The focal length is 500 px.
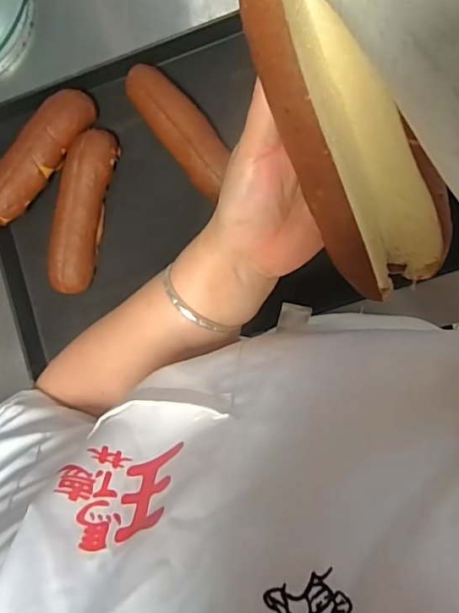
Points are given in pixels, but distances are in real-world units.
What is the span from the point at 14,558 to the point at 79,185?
1.752 ft

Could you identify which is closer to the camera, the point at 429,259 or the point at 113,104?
the point at 429,259

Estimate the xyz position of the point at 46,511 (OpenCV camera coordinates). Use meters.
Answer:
(-0.077, 0.086, 0.223)

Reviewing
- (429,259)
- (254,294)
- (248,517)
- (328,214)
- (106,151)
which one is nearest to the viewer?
(248,517)

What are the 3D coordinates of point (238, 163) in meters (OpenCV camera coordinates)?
(0.005, -0.082, 0.283)

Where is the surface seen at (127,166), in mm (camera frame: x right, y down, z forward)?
(-142, -196, 700)

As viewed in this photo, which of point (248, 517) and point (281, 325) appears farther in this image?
point (281, 325)

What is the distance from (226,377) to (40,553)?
0.395 ft

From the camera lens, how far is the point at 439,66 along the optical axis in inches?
5.45

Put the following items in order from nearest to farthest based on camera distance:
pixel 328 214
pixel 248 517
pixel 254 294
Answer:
1. pixel 248 517
2. pixel 328 214
3. pixel 254 294

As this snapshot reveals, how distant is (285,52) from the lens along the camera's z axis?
224mm

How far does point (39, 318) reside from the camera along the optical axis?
0.720 meters

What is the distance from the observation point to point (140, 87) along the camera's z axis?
2.071 feet

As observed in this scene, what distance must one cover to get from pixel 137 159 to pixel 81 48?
412 mm

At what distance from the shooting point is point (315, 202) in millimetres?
267

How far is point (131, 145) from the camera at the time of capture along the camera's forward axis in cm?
69.3

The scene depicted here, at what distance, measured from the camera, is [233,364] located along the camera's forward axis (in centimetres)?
29.6

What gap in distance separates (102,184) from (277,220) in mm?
432

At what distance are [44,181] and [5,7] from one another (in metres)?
0.271

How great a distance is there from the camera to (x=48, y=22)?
90.1cm

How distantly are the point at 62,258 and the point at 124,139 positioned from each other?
184mm

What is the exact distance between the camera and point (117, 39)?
947 millimetres

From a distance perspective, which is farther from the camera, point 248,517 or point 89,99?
point 89,99
